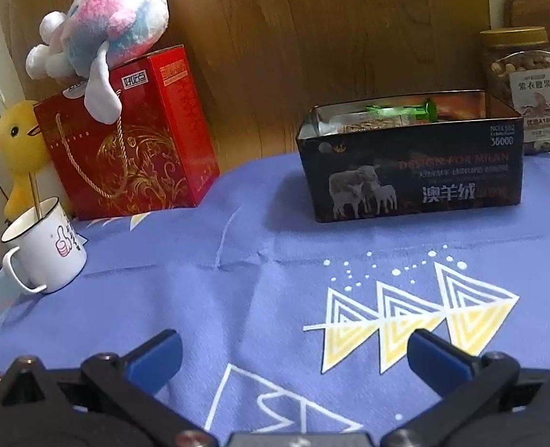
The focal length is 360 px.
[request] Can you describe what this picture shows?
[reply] A gripper reaches over a table covered with a blue patterned cloth, which holds a white mug, a red gift box, an open black box, a jar and some soft toys in front of a wooden panel.
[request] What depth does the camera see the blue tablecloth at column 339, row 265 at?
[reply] About 11 inches
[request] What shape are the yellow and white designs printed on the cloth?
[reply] They are triangles.
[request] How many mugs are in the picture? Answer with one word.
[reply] One
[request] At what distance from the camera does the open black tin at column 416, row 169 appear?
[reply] About 11 inches
